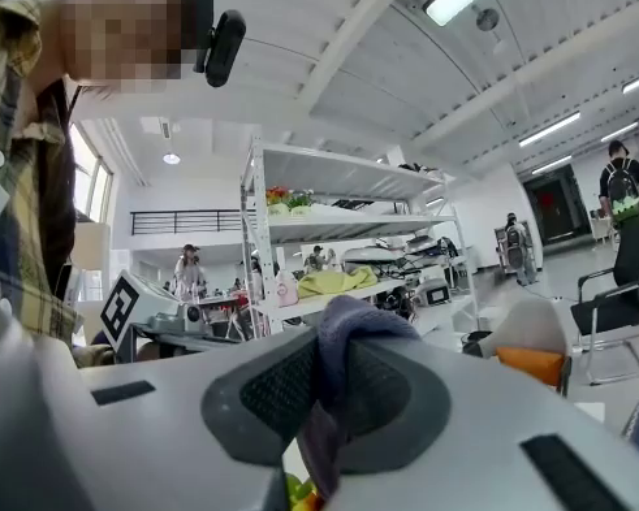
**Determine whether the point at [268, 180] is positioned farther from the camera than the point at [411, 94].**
no

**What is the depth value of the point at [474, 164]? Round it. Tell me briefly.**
From where the picture was taken, the point at [474, 164] is about 11 ft away.

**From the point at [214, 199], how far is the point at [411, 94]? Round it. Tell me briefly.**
Straight-line distance, the point at [214, 199] to the point at [411, 94]: 22 ft.

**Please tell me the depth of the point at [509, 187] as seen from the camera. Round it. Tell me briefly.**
In camera coordinates, the point at [509, 187] has a depth of 11 ft.

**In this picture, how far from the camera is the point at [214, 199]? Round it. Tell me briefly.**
The distance between the lens and the point at [214, 199] is 20 ft.

